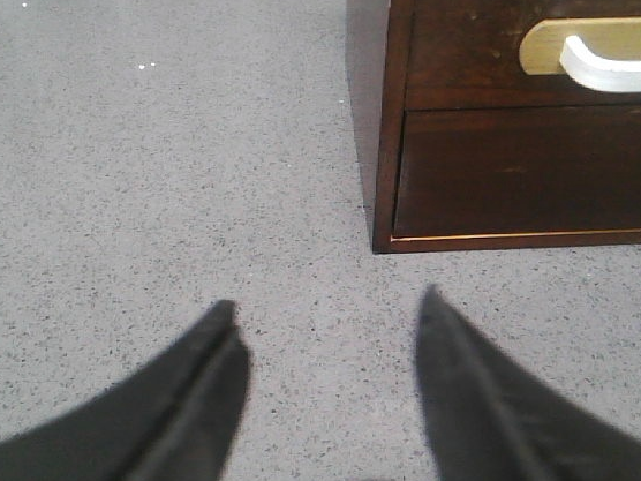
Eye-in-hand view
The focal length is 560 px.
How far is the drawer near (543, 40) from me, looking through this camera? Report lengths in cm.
27.2cm
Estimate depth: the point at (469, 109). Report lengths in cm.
30.4cm
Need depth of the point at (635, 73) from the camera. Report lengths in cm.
25.2cm
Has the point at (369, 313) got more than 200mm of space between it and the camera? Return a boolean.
True
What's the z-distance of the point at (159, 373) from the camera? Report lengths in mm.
91mm
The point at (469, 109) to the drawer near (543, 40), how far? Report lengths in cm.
5.0cm
